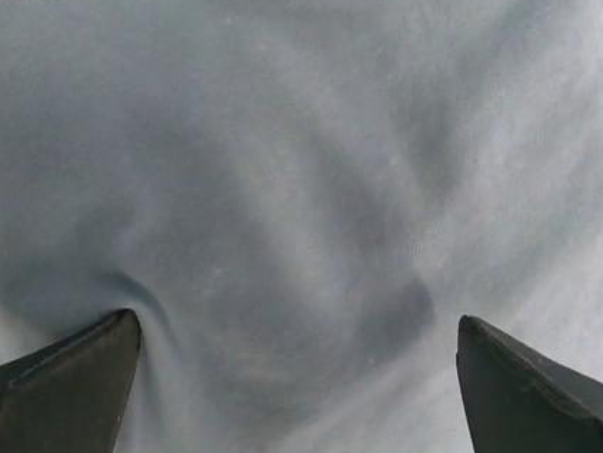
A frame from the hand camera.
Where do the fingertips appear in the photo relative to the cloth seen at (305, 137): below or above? below
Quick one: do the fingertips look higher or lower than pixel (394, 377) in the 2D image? higher
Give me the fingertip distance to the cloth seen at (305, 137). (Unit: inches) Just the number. 1.9
